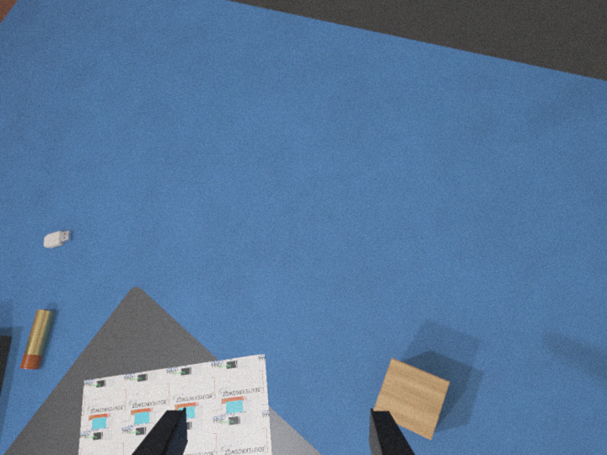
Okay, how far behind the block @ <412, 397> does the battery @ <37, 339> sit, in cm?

17.1 centimeters.

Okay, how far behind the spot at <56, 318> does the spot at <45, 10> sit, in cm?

22.1 centimeters.

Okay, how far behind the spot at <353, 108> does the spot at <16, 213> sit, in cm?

9.9 centimeters.

